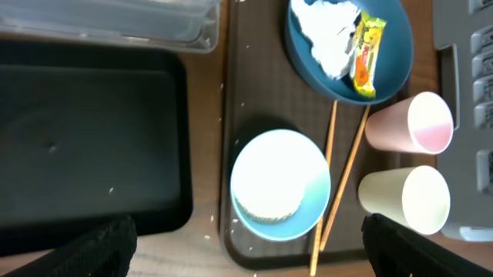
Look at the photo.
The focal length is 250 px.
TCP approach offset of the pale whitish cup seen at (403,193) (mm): 152
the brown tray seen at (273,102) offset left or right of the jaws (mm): right by 33
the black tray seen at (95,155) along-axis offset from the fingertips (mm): 157
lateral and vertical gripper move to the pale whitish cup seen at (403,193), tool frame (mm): right by 173, then down by 104
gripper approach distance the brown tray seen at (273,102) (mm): 249
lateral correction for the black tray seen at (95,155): left
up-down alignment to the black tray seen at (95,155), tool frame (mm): down by 58
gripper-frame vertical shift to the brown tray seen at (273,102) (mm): down by 31
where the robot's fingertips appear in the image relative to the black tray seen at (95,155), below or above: below
